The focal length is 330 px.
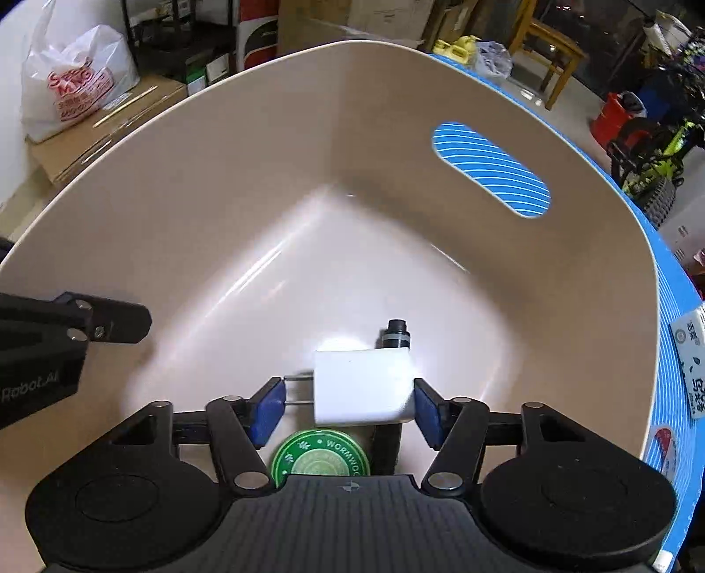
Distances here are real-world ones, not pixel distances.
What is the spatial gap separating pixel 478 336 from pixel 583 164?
0.134 meters

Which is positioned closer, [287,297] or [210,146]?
[210,146]

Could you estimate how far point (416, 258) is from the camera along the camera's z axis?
0.231 metres

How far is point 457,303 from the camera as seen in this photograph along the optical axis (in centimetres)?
22.3

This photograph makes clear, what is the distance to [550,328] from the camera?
0.193 meters

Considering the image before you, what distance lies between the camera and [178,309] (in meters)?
0.164

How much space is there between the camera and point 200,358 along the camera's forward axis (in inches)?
7.00

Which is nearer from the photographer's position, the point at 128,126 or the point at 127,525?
the point at 127,525

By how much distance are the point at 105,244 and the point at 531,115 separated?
0.210 m

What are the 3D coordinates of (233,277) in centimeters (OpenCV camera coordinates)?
(-7.2, -2.0, 19.2)

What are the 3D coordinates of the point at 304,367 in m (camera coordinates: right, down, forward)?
(-0.028, 0.033, 0.188)

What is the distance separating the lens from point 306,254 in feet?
0.713

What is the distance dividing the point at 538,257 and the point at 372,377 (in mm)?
141

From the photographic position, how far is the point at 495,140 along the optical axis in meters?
0.160

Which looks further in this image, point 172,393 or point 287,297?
point 287,297

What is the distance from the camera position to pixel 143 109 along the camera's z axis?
1.837ft

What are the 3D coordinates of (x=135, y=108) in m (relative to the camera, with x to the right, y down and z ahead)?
(-0.527, -0.490, 0.558)

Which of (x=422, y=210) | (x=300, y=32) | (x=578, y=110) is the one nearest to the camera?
(x=422, y=210)

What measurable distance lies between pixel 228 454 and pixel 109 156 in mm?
98

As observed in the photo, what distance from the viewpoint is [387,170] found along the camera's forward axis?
8.33 inches

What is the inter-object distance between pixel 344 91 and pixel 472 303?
0.163 m

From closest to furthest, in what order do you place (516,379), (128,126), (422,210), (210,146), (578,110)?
(210,146) < (516,379) < (422,210) < (128,126) < (578,110)

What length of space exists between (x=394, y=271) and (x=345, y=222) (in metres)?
0.050
